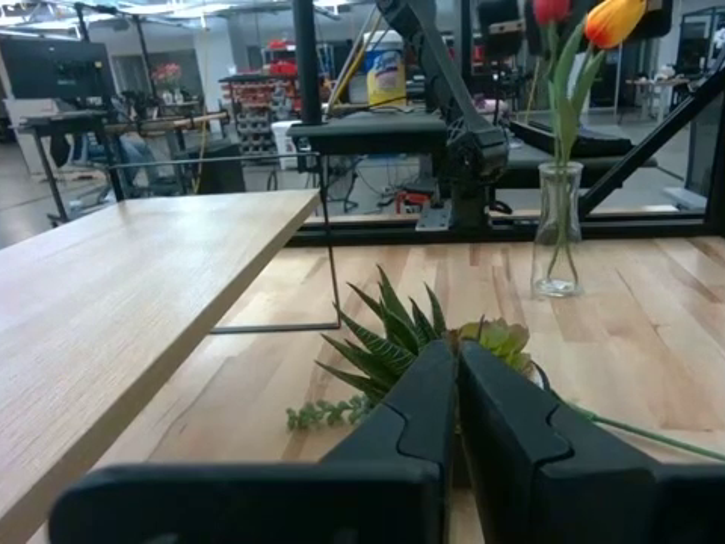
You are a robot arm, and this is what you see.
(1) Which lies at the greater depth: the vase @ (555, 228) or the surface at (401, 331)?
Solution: the vase @ (555, 228)
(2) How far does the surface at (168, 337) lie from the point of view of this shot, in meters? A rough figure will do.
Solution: 0.22 meters
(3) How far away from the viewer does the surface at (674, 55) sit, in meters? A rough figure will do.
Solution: 3.39 meters
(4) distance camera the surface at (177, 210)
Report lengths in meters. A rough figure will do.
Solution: 0.45 meters
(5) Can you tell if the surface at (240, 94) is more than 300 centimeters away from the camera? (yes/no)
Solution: yes
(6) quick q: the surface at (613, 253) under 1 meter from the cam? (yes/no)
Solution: yes
